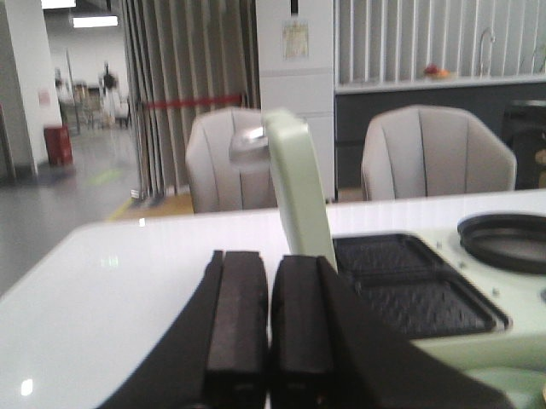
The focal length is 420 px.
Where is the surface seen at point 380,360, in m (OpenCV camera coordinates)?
(0.018, 0.029, 0.069)

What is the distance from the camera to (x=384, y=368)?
6.7 centimetres

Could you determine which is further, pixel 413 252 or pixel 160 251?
pixel 160 251

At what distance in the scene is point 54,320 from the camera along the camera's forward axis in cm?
53.4

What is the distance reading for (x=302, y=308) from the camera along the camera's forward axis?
0.299 feet

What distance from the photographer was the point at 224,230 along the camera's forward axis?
0.82 meters

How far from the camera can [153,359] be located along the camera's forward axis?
0.07 metres

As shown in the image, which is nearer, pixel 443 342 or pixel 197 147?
pixel 443 342

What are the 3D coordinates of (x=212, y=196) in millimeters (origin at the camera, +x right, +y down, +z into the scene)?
(-247, 44, 1697)

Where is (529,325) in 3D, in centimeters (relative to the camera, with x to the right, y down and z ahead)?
(22.6, 12.4, 37.2)

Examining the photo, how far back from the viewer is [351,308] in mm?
85

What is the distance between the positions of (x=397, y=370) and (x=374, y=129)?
138.7 centimetres

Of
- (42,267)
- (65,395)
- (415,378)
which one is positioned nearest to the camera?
(415,378)

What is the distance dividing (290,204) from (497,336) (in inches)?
8.52

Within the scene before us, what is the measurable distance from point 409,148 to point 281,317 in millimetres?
1409

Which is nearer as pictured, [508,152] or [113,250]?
[113,250]

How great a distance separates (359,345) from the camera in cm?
7.3

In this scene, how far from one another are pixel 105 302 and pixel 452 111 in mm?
1266

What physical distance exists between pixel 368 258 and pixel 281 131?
0.27m

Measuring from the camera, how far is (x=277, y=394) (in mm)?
78

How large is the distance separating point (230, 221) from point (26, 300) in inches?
15.16

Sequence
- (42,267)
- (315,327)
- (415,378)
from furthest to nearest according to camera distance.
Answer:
(42,267), (315,327), (415,378)

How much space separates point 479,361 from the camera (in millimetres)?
368
